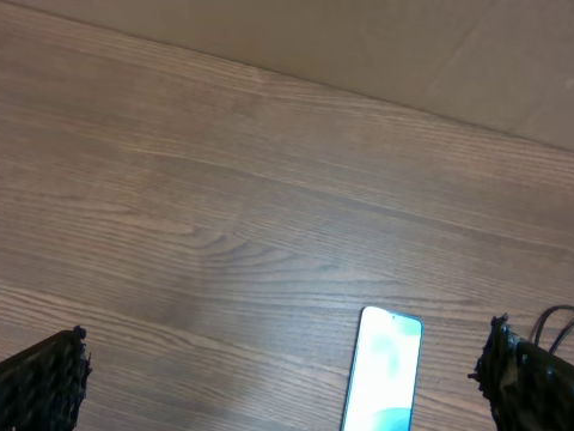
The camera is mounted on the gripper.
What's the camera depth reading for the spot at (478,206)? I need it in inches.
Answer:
21.3 inches
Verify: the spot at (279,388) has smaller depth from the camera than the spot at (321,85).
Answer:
Yes
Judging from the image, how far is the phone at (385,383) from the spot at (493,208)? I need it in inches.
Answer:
11.0 inches
